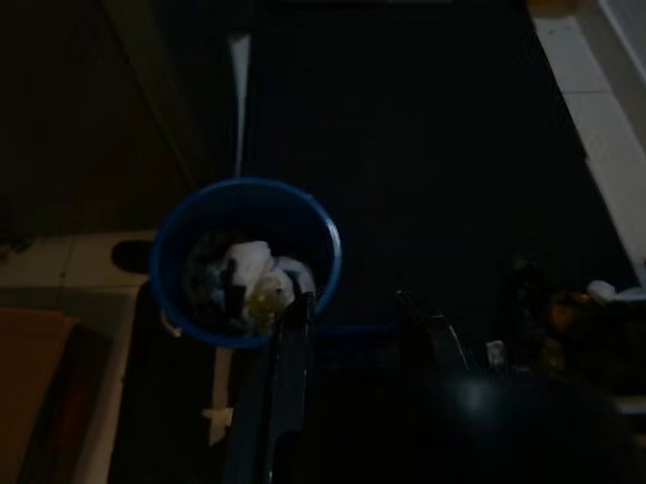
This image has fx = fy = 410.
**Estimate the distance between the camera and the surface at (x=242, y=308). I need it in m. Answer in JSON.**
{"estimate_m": 0.658}

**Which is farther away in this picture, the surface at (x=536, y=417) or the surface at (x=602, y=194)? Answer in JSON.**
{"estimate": "surface at (x=602, y=194)"}

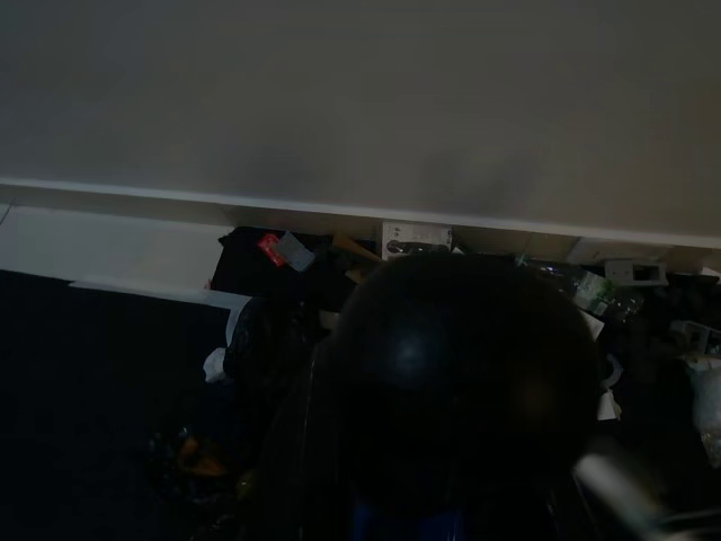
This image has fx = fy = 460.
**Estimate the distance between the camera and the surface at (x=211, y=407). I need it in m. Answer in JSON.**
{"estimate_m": 0.711}

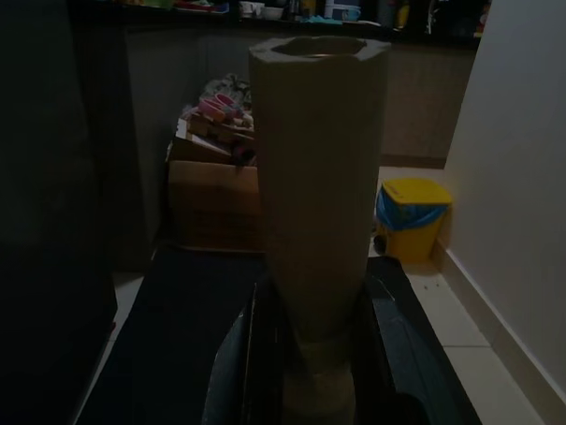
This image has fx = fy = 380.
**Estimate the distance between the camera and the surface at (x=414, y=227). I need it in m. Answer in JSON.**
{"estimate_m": 1.248}

